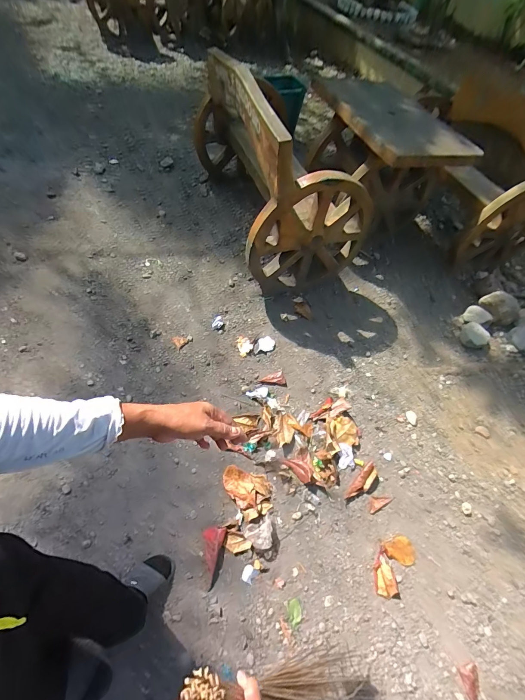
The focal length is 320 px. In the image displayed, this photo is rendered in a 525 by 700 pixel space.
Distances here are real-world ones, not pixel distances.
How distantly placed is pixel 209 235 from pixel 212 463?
1374 mm

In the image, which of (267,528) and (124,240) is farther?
(124,240)

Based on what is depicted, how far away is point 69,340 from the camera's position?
4.636ft

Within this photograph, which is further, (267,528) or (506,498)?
(506,498)

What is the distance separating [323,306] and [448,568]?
1.238 meters

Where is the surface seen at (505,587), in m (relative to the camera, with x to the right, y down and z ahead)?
(0.869, 0.849, 1.147)

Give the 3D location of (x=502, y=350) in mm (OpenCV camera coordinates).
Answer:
(1292, 1, 1729)

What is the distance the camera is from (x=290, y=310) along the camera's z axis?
5.717 feet

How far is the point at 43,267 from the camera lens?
1628 millimetres

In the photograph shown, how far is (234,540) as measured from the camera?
1.104 m

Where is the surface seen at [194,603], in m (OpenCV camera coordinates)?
(-0.210, 0.786, 0.998)

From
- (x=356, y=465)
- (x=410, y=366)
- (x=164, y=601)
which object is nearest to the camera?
(x=164, y=601)

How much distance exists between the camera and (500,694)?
3.212 feet

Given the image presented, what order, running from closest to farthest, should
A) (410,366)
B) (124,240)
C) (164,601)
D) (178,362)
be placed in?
(164,601)
(178,362)
(410,366)
(124,240)

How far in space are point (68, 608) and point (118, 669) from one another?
31.9 cm

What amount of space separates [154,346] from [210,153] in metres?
1.479

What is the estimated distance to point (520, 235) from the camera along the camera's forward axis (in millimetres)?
1849

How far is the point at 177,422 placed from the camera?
17.15 inches

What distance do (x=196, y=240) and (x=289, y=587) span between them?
1790 mm

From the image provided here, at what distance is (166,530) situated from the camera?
3.576 feet

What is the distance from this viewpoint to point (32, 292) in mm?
1507

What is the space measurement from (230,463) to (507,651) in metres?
1.082

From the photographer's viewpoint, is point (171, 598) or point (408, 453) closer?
point (171, 598)
